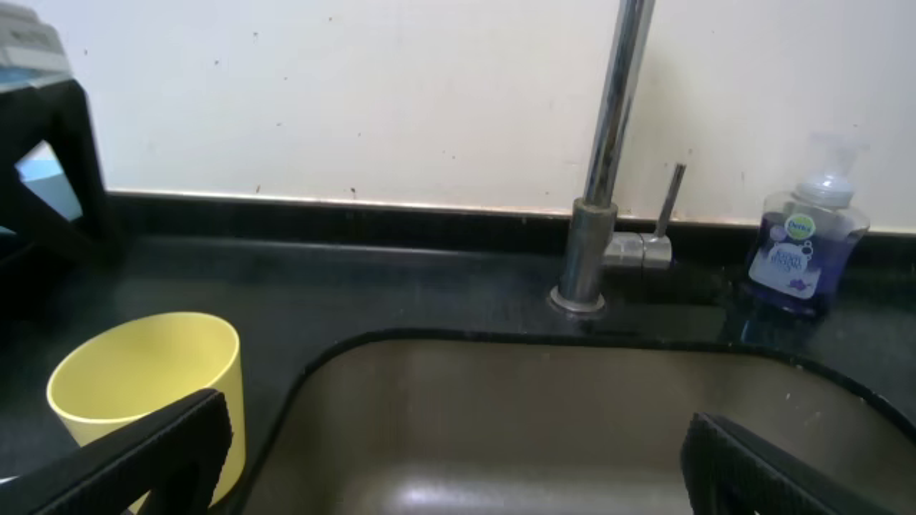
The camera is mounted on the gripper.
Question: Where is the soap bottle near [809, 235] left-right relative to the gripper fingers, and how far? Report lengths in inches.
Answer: 10.7 to the right

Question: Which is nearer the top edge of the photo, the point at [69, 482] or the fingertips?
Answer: the fingertips

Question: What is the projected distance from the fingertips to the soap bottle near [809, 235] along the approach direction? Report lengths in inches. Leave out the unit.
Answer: 11.0

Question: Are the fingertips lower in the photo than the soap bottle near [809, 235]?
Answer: yep

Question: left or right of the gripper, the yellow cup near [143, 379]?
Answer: left

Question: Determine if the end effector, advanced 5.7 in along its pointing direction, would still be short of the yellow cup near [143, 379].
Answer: nope

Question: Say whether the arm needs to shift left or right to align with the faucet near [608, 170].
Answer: right

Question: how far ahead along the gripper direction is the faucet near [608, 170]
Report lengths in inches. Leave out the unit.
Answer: 10.3

